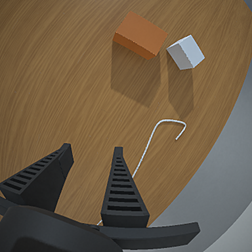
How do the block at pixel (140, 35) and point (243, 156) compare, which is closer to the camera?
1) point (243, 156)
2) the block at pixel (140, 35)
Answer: 2
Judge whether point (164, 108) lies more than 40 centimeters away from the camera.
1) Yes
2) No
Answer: 2
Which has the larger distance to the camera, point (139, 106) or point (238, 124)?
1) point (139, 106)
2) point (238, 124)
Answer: 2
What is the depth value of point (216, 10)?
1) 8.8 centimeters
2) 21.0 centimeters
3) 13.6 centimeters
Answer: 2
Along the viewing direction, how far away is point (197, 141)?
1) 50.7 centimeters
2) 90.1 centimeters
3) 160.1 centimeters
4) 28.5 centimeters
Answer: 4
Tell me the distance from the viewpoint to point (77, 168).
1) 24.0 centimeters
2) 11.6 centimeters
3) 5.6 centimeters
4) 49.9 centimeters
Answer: 1
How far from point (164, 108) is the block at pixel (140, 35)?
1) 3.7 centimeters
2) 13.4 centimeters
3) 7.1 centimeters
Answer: 2
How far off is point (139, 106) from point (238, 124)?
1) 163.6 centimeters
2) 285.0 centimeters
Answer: 1
